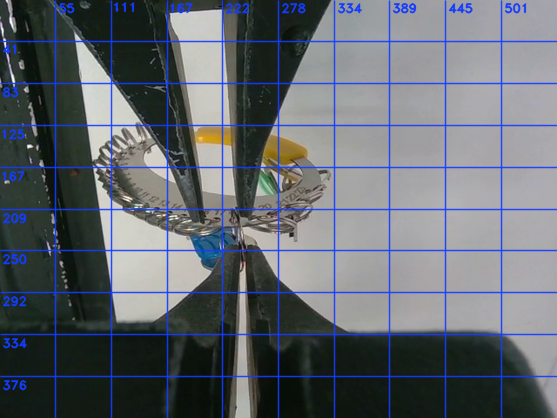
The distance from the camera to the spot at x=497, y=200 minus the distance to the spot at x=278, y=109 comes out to 0.381 metres.
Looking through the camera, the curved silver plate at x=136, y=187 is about 0.174 metres away.
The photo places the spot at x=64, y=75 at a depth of 0.292 metres.
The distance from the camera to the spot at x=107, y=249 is 0.356 metres.
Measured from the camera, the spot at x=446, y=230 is 0.485 metres away.
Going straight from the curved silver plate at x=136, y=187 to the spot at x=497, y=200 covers 0.466 metres.
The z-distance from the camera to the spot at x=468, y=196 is 0.474 metres.
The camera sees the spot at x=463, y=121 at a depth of 0.428 metres.
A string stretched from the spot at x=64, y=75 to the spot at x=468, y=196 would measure 0.455 metres.
